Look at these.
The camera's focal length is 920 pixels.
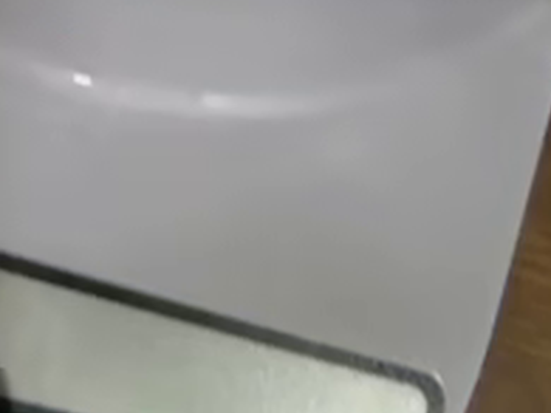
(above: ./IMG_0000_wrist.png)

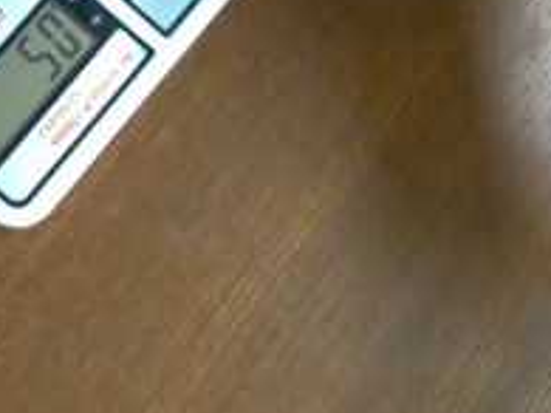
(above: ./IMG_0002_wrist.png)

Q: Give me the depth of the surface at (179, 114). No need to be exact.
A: 31 centimeters
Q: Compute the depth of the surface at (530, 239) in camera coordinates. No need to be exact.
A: 34 centimeters
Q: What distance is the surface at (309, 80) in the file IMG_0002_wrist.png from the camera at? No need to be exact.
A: 33 centimeters
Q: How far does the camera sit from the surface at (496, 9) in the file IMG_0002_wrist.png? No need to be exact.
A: 35 centimeters
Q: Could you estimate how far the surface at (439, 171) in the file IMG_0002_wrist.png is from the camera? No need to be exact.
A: 33 centimeters
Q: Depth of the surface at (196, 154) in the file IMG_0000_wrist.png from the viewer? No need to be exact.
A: 11 centimeters
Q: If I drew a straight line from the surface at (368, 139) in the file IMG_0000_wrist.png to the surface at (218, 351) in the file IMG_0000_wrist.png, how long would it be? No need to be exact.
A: 3 centimeters
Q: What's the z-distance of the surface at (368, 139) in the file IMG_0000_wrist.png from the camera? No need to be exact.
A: 12 centimeters
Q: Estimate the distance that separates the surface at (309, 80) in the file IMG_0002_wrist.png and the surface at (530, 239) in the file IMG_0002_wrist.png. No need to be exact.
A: 9 centimeters
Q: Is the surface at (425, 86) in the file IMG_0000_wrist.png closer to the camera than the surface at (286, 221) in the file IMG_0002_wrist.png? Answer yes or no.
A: yes
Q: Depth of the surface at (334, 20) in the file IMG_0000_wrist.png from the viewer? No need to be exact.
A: 12 centimeters
